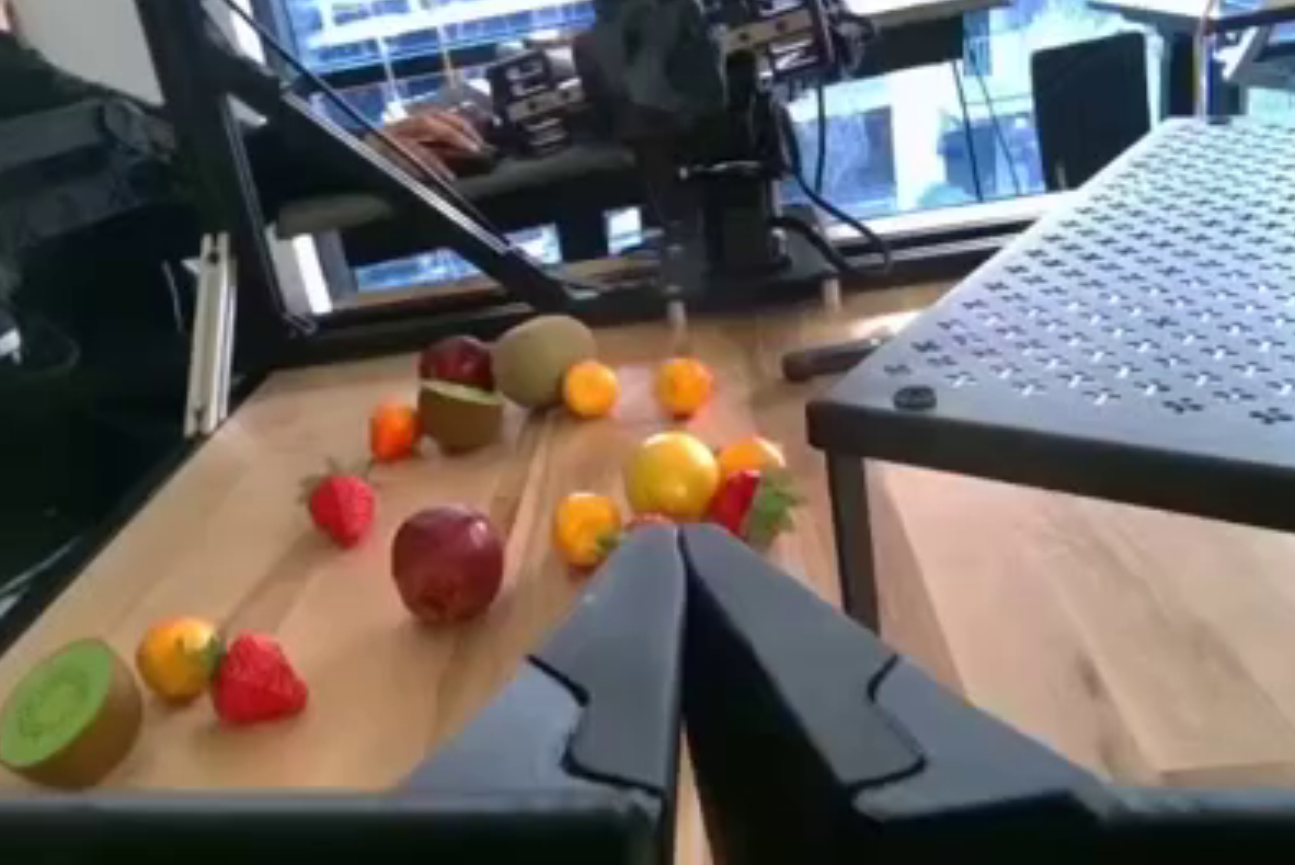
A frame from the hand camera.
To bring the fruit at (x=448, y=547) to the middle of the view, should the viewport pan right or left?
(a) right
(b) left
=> (b)
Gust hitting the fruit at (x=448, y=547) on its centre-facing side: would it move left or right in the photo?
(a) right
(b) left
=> (b)
